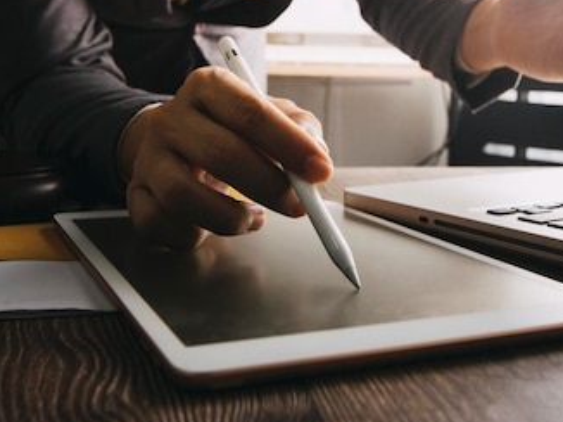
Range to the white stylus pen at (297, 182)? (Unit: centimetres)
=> 49.8 centimetres.
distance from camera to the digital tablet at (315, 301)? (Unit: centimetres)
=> 43.6 centimetres.
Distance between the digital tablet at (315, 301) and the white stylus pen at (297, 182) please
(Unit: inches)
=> 3.1 inches.
